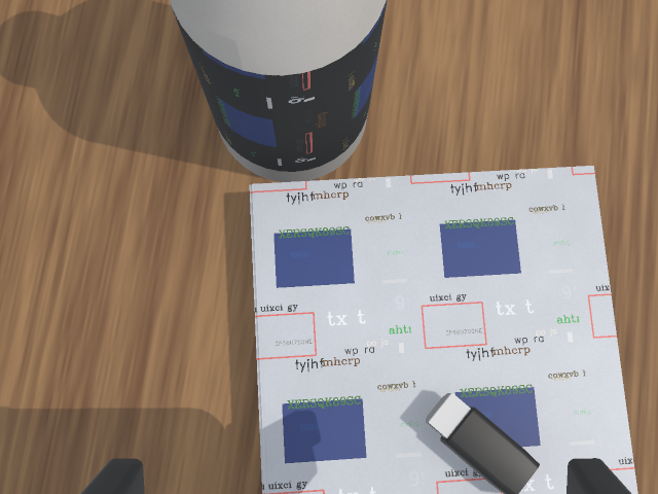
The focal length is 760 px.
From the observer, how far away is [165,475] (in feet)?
0.910

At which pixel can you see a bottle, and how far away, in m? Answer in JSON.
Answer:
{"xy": [285, 78], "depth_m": 0.202}

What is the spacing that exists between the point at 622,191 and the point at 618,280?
3.6cm

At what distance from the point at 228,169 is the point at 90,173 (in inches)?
2.13

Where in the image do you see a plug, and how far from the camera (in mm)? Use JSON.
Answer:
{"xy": [482, 445], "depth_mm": 244}

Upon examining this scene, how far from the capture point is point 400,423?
261 mm

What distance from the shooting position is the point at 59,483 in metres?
0.277

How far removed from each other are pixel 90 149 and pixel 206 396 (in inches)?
4.24

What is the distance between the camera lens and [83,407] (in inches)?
11.10

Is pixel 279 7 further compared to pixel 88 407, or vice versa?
pixel 88 407

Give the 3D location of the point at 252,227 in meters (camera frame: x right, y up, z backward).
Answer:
(-0.028, 0.007, -0.275)

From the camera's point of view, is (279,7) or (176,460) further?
(176,460)

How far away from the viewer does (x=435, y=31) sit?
0.313m

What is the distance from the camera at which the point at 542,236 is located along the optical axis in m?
0.274

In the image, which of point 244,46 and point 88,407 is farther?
point 88,407

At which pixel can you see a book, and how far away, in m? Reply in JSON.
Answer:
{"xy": [431, 326], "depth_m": 0.267}

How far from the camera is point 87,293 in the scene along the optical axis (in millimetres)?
290

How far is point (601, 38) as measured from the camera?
313 millimetres

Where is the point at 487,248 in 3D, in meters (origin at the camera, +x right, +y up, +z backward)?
(0.058, -0.001, -0.273)

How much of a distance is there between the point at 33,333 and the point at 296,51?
0.540 ft
